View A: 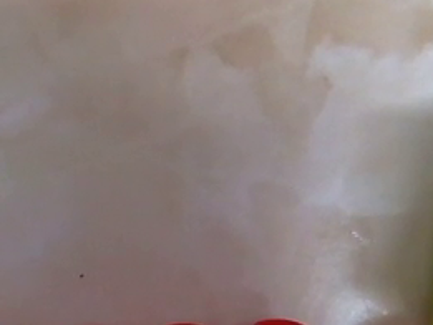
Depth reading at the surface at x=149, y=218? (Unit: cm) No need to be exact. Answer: 11 centimetres.
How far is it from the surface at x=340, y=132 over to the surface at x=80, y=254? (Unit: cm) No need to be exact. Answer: 5 centimetres.
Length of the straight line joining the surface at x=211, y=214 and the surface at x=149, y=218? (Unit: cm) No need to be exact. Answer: 1 centimetre.
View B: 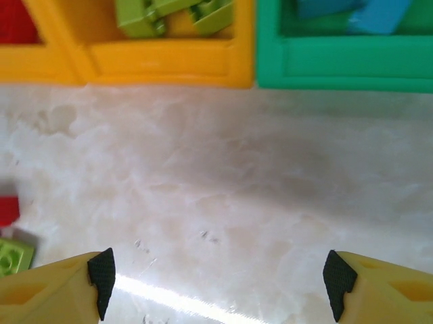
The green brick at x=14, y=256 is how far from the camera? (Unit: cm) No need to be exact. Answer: 21 centimetres.
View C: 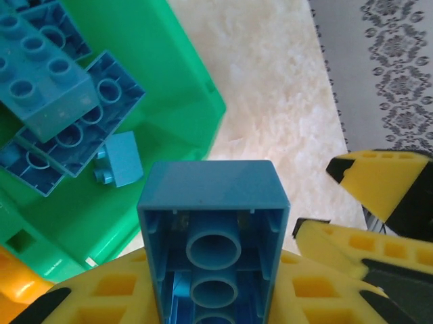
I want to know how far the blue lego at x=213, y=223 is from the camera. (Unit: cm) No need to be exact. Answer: 7 centimetres.
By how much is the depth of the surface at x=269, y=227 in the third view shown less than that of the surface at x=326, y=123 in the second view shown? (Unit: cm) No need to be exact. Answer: 11 centimetres.
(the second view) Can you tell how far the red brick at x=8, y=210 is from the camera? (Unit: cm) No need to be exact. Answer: 22 centimetres.
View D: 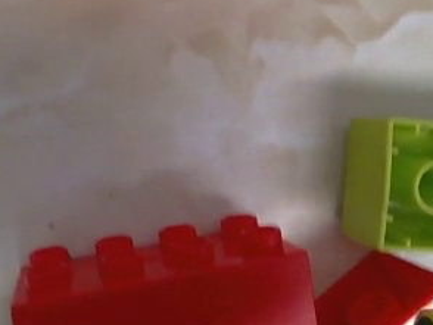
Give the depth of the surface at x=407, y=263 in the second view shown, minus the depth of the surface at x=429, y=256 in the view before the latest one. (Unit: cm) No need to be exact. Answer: 5 centimetres.
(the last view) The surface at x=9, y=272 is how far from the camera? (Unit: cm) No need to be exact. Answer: 14 centimetres.
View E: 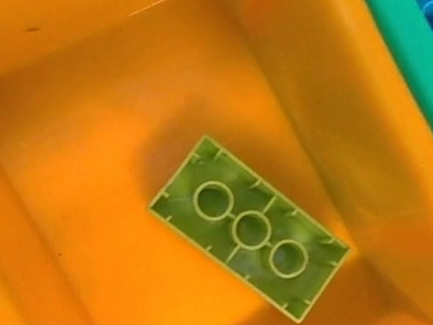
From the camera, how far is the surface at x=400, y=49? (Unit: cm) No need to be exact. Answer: 15 centimetres.
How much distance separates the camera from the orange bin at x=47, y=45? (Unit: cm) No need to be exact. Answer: 21 centimetres.
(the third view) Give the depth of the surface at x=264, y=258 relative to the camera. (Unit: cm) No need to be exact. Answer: 7 centimetres.
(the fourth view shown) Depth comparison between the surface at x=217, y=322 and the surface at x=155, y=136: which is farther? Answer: The surface at x=155, y=136.
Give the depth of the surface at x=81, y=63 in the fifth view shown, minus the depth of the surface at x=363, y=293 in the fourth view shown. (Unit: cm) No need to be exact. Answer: 6 centimetres.
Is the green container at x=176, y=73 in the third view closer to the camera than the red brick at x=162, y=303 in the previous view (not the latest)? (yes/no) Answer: No.
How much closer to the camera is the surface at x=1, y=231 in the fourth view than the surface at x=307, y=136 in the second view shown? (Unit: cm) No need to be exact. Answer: 4 centimetres.
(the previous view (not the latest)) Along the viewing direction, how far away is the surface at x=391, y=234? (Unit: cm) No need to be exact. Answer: 15 centimetres.
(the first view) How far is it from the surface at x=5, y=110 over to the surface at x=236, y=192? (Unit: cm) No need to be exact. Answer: 4 centimetres.
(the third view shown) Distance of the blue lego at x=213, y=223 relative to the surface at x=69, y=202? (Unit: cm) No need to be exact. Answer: 14 centimetres.
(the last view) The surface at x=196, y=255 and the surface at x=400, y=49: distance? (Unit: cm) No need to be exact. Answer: 10 centimetres.
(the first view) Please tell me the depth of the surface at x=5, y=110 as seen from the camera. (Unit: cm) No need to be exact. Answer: 10 centimetres.
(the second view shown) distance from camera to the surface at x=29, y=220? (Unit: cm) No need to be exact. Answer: 22 centimetres.
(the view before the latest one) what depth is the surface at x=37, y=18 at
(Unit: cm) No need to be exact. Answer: 14 centimetres.
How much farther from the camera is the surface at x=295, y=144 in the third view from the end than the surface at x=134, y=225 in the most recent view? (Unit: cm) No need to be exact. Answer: 13 centimetres.
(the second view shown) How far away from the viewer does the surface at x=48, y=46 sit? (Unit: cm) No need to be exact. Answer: 17 centimetres.
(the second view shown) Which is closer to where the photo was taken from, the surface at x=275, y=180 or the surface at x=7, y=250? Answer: The surface at x=275, y=180.
